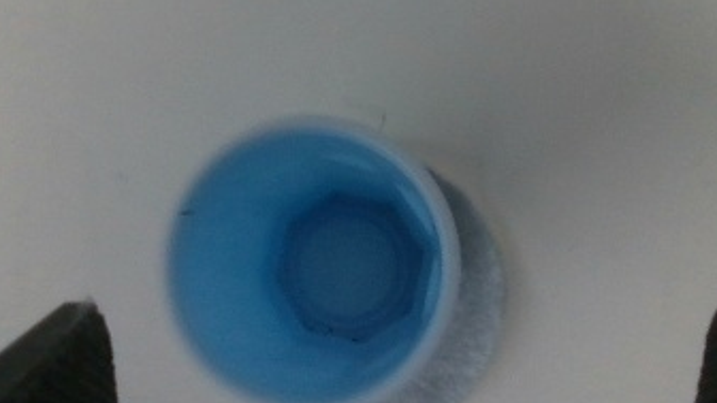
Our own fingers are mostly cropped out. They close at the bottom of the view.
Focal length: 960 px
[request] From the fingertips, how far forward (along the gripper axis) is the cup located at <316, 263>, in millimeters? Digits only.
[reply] 165
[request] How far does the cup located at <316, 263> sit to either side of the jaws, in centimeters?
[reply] 1.7 left
